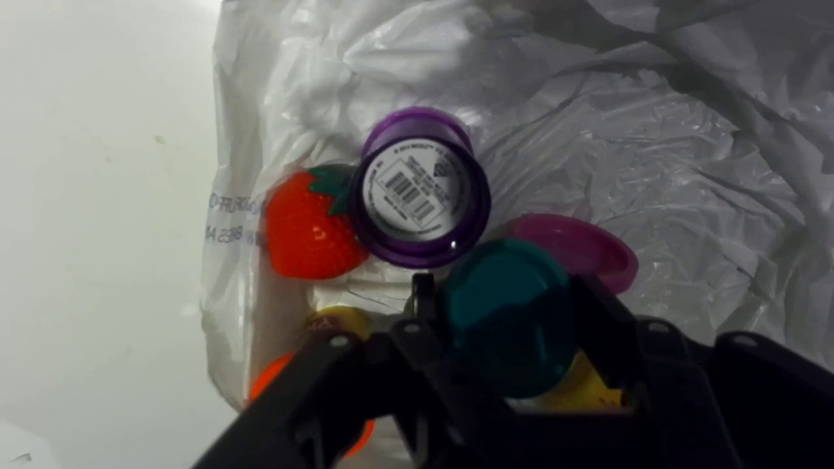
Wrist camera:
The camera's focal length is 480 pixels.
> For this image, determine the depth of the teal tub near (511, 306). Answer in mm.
The depth is 153 millimeters.
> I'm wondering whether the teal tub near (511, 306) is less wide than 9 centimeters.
Yes
